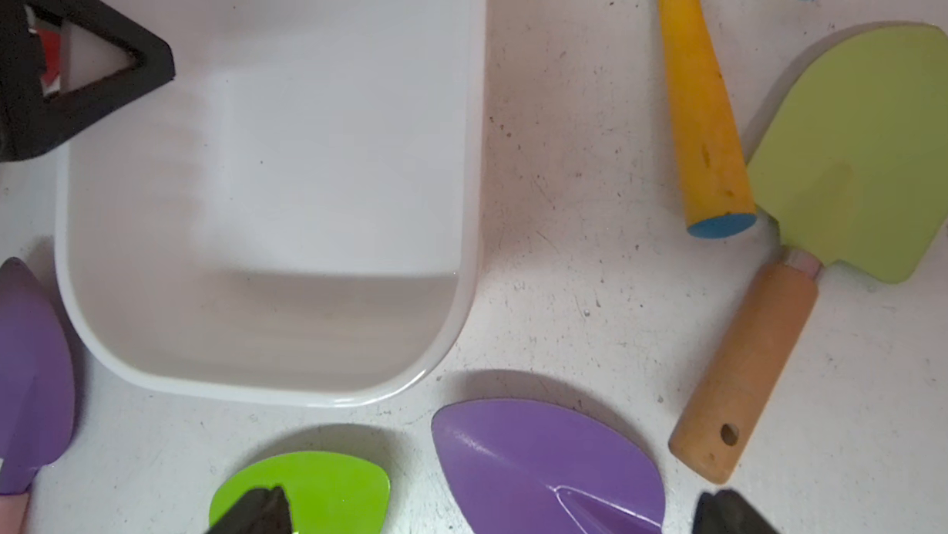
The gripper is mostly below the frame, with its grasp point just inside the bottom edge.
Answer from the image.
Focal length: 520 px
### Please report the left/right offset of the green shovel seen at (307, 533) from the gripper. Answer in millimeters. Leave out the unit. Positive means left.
91

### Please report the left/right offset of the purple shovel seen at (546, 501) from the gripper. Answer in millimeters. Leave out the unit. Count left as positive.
-18

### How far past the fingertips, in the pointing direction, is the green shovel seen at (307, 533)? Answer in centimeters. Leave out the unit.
9.2

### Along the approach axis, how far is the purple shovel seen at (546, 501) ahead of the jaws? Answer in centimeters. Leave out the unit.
8.7

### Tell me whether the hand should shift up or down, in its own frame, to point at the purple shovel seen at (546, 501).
down

